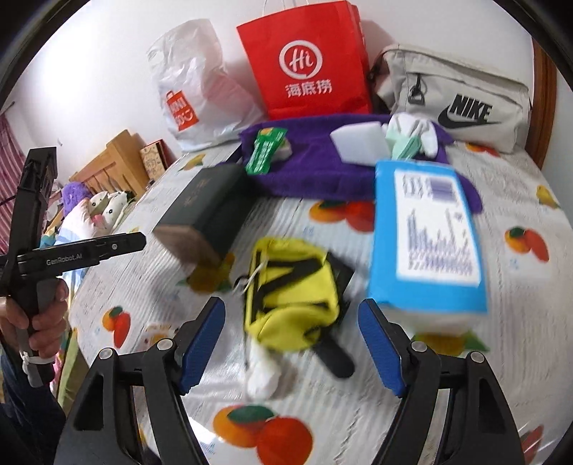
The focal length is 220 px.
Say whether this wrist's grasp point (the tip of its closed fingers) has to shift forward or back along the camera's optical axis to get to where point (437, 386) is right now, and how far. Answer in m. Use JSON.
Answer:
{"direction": "back", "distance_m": 0.080}

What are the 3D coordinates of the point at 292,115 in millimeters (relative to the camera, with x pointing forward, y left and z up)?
(424, -3, 279)

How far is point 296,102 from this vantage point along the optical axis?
39.4 centimetres

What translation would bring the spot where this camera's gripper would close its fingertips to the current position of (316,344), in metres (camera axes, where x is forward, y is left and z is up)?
(0.034, -0.019, -0.044)

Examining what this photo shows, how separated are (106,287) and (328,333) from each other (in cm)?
36.3

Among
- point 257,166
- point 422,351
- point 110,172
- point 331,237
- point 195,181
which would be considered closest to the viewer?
point 422,351

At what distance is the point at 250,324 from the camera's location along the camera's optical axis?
16.3 centimetres

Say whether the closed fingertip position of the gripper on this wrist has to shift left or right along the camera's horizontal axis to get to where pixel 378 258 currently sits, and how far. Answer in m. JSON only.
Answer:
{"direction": "right", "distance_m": 0.057}

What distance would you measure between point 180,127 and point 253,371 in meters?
0.529

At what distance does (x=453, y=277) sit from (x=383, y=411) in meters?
0.109

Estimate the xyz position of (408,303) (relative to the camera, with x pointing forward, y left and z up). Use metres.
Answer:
(0.115, -0.070, -0.036)

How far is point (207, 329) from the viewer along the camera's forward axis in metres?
0.089

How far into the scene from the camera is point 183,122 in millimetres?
409

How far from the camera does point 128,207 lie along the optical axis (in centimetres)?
96.2

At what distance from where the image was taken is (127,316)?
22.6cm

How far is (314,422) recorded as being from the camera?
4.88 inches

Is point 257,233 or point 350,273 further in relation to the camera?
point 257,233

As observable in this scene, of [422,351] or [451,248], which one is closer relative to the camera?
[422,351]

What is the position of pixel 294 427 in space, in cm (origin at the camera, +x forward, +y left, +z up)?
(12.4, -0.3, -13.9)

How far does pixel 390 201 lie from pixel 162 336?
264 millimetres

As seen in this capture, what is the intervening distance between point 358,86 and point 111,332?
57.4cm

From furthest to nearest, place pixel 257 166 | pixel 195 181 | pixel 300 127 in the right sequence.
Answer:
pixel 300 127
pixel 257 166
pixel 195 181

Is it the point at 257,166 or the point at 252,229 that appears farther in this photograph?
the point at 257,166

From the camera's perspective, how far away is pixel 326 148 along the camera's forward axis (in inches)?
13.63

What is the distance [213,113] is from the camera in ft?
1.297

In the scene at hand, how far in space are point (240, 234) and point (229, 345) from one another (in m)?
0.138

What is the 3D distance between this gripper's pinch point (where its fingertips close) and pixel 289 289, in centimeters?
5.9
